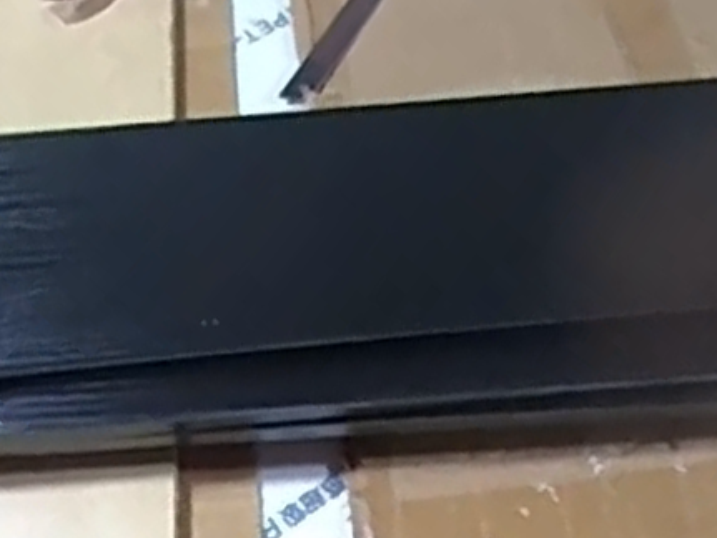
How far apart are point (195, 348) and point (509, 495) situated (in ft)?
0.51

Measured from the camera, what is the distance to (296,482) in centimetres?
50.2

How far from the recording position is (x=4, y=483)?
1.587ft

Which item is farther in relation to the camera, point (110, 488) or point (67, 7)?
point (67, 7)

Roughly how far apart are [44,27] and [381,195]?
25.4 cm

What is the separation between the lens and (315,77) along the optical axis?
24.35 inches

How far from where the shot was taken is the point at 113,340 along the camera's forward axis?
1.489ft

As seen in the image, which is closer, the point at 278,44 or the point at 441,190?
the point at 441,190

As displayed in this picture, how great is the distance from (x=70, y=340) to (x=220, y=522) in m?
0.11

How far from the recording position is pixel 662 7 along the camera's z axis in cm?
63.8

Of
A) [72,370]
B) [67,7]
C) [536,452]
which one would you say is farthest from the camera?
[67,7]

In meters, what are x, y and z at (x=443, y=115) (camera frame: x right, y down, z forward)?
(0.037, -0.067, 0.488)

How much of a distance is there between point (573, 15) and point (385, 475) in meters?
0.29

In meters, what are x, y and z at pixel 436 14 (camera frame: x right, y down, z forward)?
(0.044, -0.143, 0.632)

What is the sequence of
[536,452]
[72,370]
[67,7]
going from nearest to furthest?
[72,370], [536,452], [67,7]

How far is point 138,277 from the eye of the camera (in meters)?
0.46

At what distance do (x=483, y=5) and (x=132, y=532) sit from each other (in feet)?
1.14

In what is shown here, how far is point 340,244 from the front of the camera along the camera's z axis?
0.47 meters

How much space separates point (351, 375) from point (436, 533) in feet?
0.27

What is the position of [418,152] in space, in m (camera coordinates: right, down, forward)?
(0.026, -0.050, 0.477)

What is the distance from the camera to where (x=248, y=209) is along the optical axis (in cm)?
47.1

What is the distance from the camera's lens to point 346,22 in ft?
2.08
